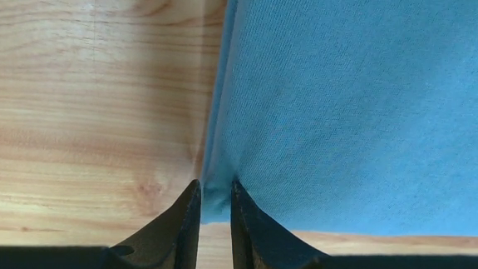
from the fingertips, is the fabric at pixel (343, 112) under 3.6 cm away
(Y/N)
N
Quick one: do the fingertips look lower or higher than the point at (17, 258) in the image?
higher
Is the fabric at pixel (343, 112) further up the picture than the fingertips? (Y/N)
Y
